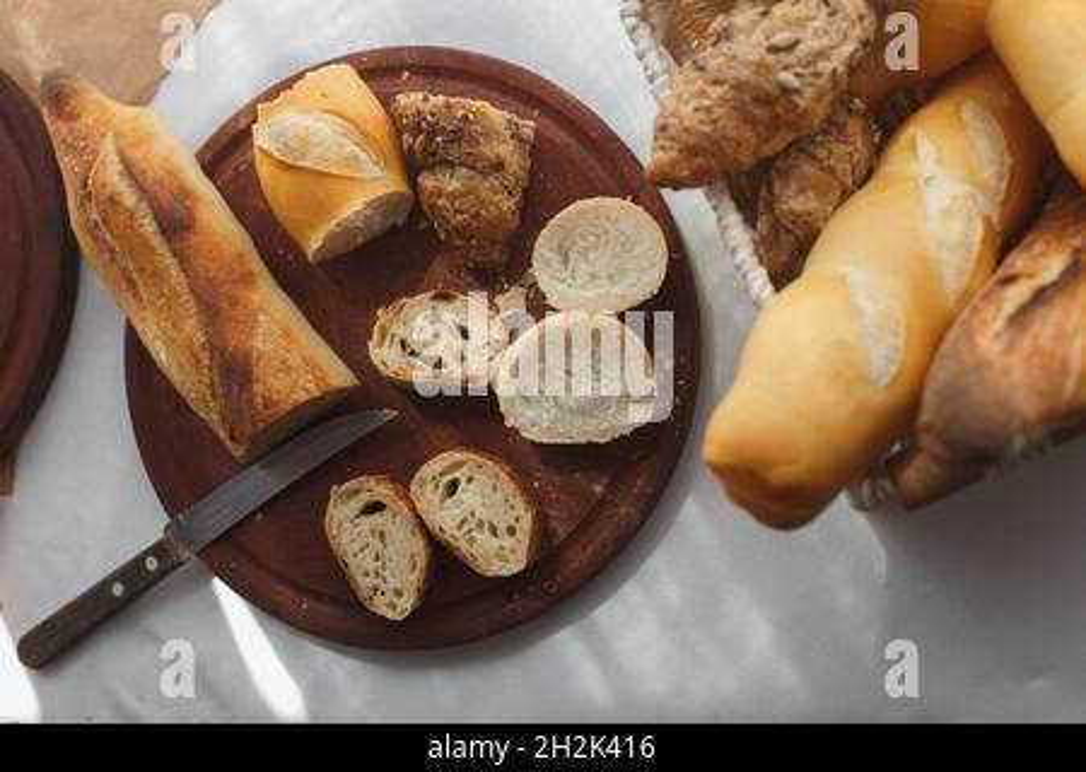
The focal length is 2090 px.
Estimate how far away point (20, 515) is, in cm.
115.4
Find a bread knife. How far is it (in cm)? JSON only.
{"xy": [194, 531], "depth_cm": 111.2}
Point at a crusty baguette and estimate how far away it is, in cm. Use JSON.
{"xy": [879, 300], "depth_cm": 92.8}
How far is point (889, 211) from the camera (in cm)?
94.7
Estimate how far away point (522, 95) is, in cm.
112.2
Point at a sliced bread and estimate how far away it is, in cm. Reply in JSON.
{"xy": [577, 382], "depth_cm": 106.6}
